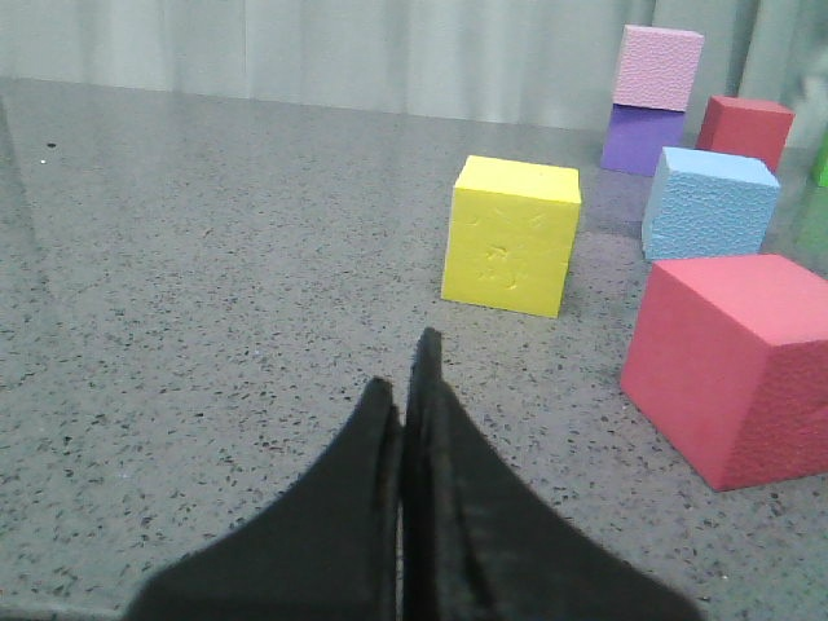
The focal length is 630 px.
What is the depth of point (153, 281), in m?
0.32
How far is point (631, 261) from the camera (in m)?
0.40
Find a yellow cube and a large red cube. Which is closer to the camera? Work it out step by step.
Yellow cube: at (511, 233), depth ≈ 30.5 cm
Large red cube: at (736, 366), depth ≈ 20.7 cm
Comparison: 20.7 < 30.5
Closer to the camera: large red cube
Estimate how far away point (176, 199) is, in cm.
42.7
